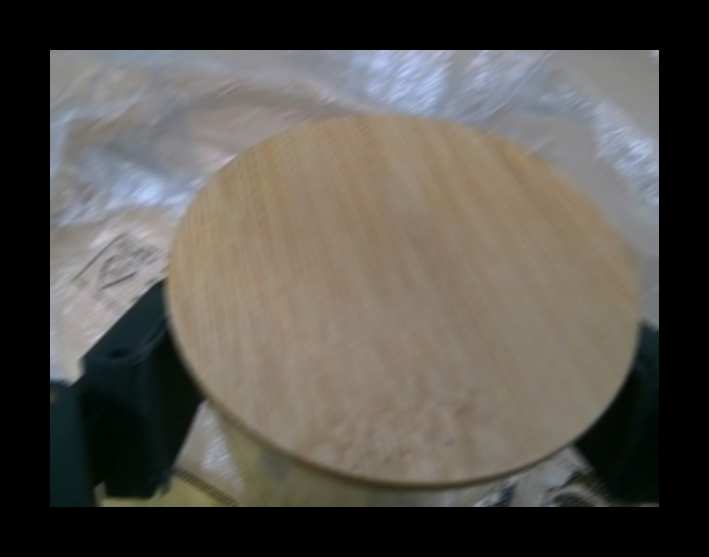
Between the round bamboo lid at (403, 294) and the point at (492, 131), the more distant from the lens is the point at (492, 131).
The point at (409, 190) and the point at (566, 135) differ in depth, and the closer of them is the point at (409, 190).
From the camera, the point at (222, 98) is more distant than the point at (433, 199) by 17.1 centimeters.
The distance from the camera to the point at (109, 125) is 18.8 centimeters.
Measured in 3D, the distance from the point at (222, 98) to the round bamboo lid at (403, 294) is 21.6 centimeters.
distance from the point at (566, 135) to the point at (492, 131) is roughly 2.3 centimeters
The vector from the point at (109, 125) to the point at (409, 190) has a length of 17.2 centimeters.
